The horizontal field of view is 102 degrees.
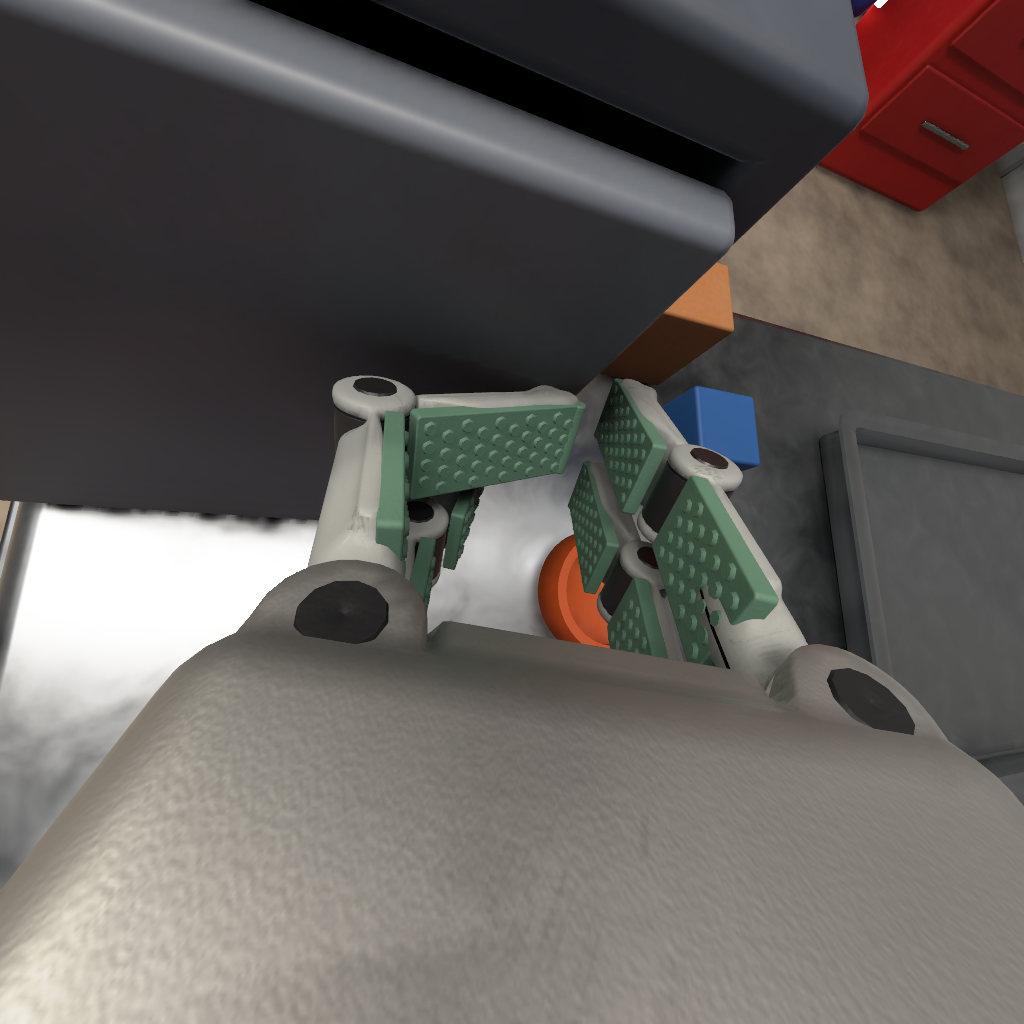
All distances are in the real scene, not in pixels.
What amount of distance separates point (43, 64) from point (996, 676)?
942mm

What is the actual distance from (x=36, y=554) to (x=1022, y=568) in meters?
1.18

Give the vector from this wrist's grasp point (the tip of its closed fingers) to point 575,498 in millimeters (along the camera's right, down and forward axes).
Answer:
(14, 11, 22)

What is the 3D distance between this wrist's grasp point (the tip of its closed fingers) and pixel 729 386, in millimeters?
491

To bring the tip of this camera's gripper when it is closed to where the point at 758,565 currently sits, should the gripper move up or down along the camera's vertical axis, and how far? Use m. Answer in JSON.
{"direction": "down", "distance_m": 0.024}

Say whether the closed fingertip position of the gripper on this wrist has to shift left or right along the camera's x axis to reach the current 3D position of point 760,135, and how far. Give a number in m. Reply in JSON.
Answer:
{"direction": "right", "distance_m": 0.025}

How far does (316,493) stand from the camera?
0.761 feet

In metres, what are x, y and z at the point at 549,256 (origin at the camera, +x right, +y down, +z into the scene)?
(0.006, -0.041, 0.067)

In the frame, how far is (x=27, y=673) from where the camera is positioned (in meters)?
0.27

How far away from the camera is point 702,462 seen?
8.7 cm

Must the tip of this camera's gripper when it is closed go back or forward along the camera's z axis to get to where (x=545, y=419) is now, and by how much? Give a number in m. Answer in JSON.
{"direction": "back", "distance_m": 0.030}

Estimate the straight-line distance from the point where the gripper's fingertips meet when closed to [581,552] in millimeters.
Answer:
31

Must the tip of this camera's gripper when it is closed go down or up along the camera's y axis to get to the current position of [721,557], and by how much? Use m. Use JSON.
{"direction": "down", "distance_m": 0.023}

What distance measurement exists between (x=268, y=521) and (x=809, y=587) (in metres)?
0.58

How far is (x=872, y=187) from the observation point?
2.41 metres

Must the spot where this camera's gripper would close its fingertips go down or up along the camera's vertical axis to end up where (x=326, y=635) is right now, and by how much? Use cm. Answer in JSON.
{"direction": "down", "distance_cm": 2.6}

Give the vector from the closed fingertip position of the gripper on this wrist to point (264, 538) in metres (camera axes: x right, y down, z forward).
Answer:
(-0.203, 0.036, 0.196)

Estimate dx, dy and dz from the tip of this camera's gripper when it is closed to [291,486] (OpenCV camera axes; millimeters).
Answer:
(-125, 2, 89)

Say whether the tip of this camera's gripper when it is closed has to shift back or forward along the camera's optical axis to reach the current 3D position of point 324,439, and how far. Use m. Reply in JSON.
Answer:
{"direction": "forward", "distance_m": 0.021}

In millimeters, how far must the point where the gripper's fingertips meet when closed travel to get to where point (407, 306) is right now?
62
